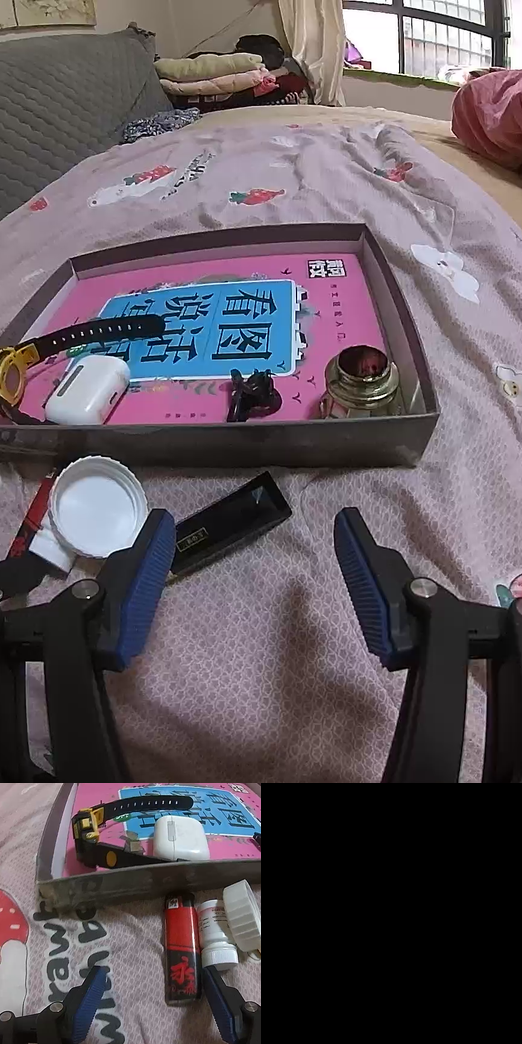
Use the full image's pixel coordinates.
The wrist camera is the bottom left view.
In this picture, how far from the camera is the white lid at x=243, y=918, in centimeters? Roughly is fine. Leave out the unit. 10
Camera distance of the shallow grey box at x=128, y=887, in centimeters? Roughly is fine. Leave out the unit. 12
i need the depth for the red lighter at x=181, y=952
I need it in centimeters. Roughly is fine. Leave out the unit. 12
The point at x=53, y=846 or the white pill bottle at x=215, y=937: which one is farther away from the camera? point at x=53, y=846
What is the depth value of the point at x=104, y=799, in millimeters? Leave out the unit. 203
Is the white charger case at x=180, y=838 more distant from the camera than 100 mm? yes
